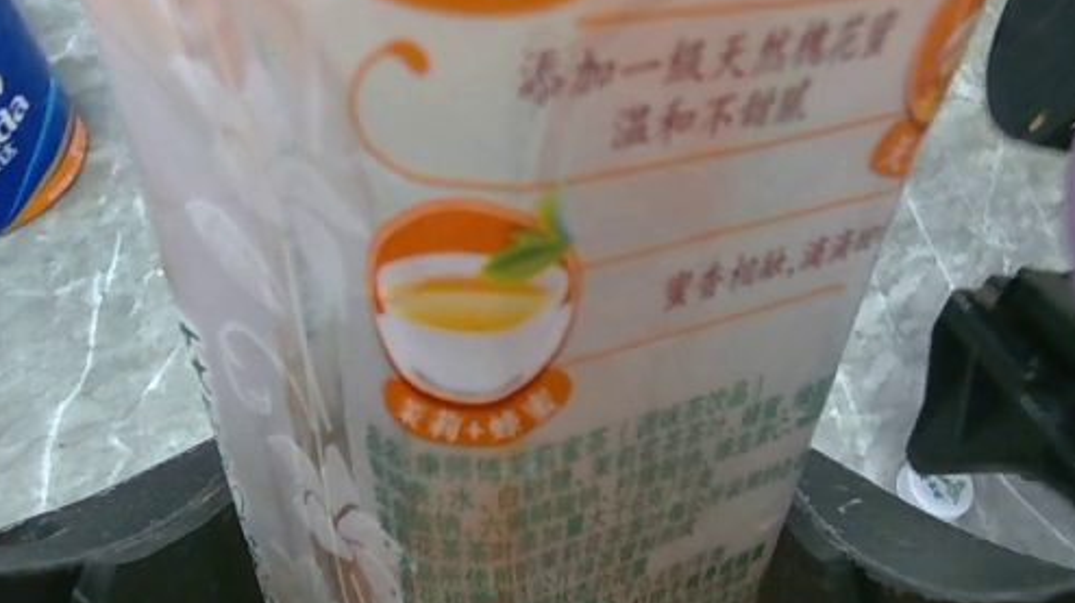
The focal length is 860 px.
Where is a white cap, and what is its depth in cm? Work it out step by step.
Pixel: (943, 495)
Edge pixels: (897, 486), (974, 501)
Size in the image = sqrt((974 - 897)^2 + (501 - 486)^2) = 78 px
True size: about 3.6 cm
Depth = focal length * true size / size in the image = 860 * 3.6 / 78 = 39.7 cm
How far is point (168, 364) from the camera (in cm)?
37.1
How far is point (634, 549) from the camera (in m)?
0.069
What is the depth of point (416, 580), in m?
0.063
